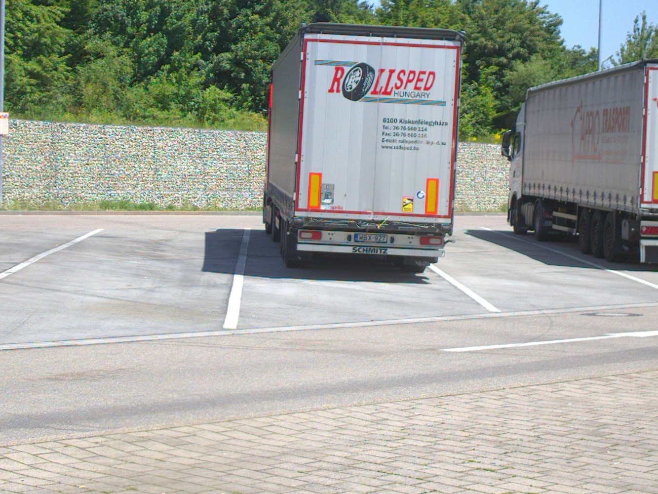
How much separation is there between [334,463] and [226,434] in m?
0.97

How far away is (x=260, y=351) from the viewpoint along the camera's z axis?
16.3 metres

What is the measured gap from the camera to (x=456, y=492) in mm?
8072

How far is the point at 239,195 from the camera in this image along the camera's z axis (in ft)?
180

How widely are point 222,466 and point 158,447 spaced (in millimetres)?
520

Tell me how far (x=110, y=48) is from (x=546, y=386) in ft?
143

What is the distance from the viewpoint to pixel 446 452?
30.3 ft

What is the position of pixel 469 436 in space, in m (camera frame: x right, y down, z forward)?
(0.80, 1.08, 9.75)

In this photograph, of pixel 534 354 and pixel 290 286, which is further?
pixel 290 286

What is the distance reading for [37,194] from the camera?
49006 millimetres

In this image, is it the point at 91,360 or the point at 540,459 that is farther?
the point at 91,360

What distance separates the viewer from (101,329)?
18.4m

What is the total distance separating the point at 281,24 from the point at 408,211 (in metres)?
34.9

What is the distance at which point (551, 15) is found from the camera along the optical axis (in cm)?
7341

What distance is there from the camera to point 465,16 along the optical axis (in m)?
70.8

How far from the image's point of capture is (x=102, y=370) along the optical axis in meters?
14.2

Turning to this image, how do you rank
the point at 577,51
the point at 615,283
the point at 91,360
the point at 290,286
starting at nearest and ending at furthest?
the point at 91,360, the point at 290,286, the point at 615,283, the point at 577,51

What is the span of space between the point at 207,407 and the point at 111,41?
44.8 m

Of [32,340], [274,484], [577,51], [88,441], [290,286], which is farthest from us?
[577,51]

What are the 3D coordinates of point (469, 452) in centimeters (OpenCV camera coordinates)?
(77, 111, 927)

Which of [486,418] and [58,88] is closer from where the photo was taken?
[486,418]

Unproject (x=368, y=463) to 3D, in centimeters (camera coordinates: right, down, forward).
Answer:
(20, 112, 882)

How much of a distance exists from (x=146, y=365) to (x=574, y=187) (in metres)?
26.7
